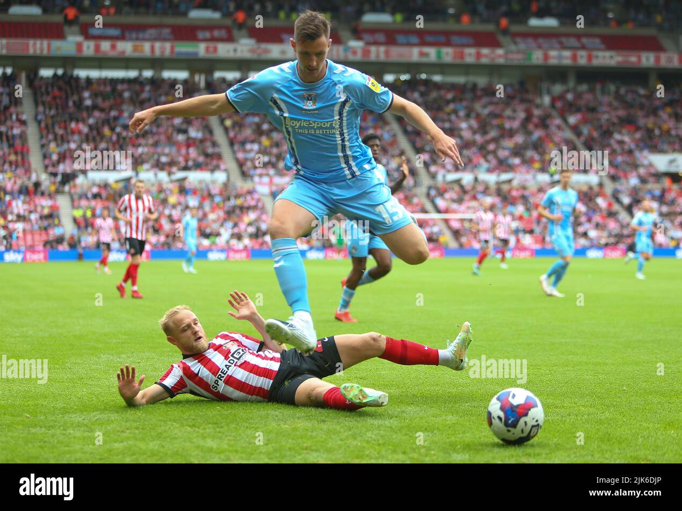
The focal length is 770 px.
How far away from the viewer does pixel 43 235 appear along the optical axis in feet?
114

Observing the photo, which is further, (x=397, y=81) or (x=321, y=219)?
(x=397, y=81)

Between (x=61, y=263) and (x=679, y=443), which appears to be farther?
(x=61, y=263)

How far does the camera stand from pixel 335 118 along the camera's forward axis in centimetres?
614

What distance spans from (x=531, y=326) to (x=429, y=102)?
39.6 metres

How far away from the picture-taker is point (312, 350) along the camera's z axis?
553 centimetres

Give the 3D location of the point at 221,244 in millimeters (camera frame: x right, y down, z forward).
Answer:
(-5907, -567, 37744)

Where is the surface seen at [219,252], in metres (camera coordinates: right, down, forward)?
(-5.78, -0.17, 36.43)

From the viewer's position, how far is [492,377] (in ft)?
22.8

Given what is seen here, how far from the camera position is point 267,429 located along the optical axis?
16.0 feet

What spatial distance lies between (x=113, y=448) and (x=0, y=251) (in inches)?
1235

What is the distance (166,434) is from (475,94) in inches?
1899

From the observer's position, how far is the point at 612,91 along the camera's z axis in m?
52.4

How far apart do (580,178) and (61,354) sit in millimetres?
41246

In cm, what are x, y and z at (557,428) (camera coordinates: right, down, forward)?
(141, 113, 498)

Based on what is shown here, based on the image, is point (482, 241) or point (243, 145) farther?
point (243, 145)

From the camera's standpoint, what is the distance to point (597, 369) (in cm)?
737

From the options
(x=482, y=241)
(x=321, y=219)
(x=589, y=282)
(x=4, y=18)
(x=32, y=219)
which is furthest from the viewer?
(x=4, y=18)

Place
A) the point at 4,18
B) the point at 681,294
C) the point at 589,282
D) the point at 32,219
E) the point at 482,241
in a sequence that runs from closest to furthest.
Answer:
the point at 681,294 → the point at 589,282 → the point at 482,241 → the point at 32,219 → the point at 4,18

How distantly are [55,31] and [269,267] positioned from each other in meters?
24.8

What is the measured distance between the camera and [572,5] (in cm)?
5270

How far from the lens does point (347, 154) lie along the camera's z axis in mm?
6332

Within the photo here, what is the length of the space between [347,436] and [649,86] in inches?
2132
